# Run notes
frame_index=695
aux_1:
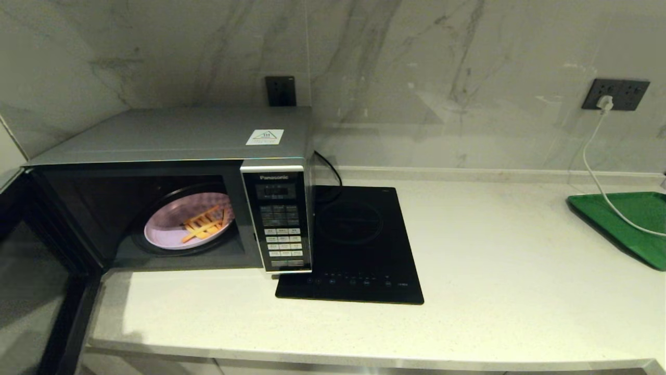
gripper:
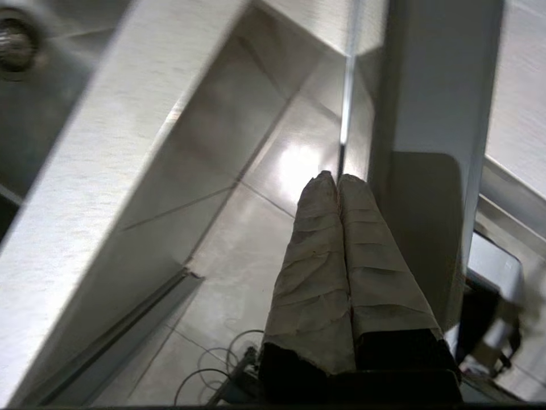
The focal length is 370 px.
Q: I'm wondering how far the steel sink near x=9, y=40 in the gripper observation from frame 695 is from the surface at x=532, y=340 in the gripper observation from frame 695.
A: 154 cm
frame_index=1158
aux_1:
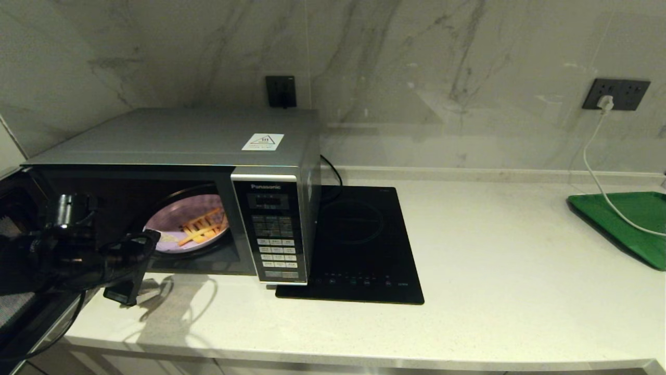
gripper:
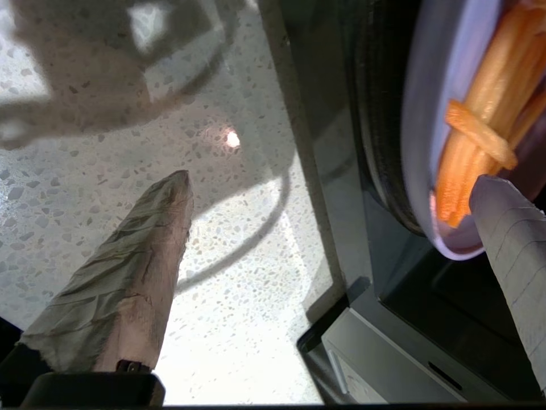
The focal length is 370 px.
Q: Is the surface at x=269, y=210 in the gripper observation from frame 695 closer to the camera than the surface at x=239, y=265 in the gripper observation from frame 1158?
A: no
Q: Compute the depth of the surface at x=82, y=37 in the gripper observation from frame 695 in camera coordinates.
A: 59 cm
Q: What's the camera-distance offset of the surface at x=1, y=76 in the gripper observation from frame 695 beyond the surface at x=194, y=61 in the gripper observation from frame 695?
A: 21 cm
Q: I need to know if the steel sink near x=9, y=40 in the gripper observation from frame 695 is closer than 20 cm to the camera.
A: no
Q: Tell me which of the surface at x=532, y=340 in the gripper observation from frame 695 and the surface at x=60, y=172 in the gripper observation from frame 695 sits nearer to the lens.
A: the surface at x=60, y=172 in the gripper observation from frame 695
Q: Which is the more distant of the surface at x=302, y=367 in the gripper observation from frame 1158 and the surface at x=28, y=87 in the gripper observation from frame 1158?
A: the surface at x=302, y=367 in the gripper observation from frame 1158
